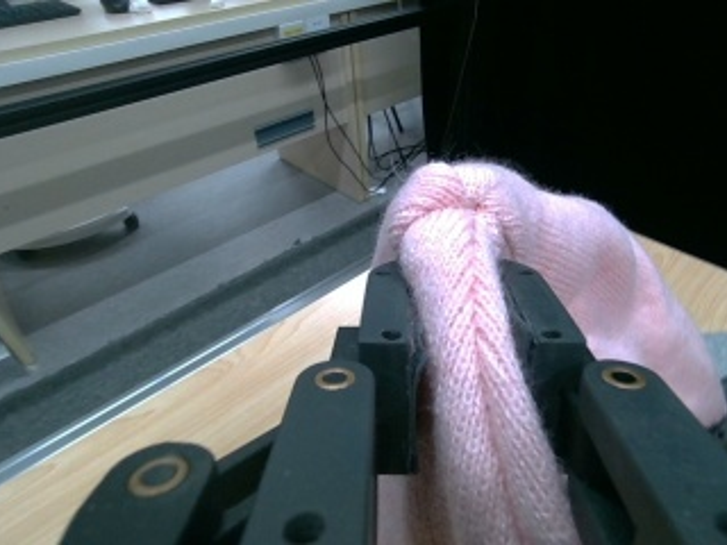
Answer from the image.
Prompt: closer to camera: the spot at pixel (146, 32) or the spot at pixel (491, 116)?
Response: the spot at pixel (146, 32)

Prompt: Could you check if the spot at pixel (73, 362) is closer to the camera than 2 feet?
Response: no

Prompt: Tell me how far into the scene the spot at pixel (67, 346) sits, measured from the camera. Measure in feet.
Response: 4.6 feet

